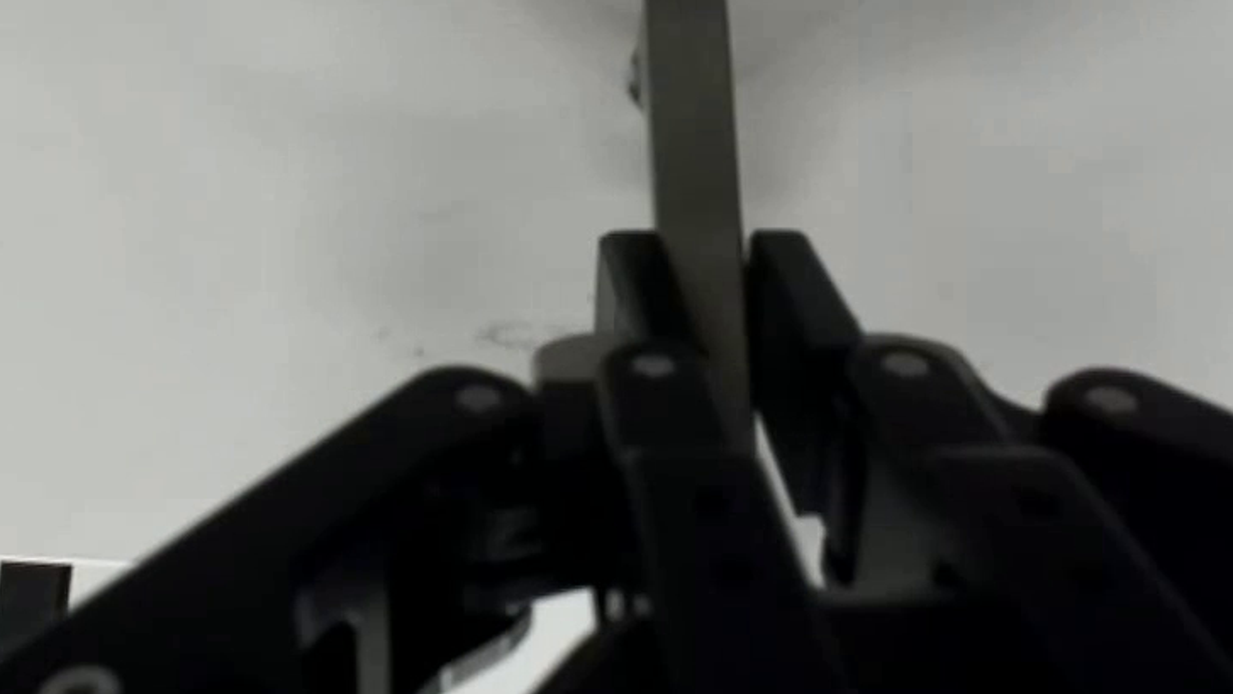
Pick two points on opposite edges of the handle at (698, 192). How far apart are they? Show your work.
Actual size ~ 1.2 cm
Endpoints: (651, 195), (739, 190)
Apparent size = sqrt((739 - 651)**2 + (195 - 190)**2) = 88 px
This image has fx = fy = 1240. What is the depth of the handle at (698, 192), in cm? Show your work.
Depth = focal length * actual size / apparent size = 1240 * 1.2 / 88 = 16.9 cm
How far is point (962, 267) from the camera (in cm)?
20.1
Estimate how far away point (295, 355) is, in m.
0.201
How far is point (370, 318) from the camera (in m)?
0.202
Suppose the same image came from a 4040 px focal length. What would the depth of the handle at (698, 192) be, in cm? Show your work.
Depth = focal length * actual size / apparent size = 4040 * 1.2 / 88 = 55.1 cm
